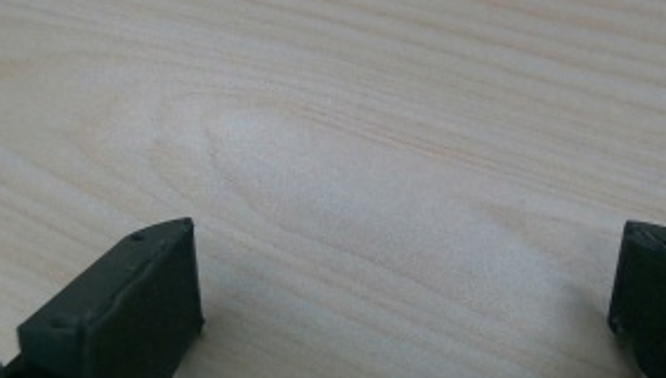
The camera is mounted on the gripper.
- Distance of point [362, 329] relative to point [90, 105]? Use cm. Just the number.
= 9.0
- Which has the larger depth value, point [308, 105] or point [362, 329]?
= point [308, 105]
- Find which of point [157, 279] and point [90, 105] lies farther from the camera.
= point [90, 105]
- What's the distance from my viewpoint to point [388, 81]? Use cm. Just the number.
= 13.4
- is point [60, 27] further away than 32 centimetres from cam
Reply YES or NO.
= NO.
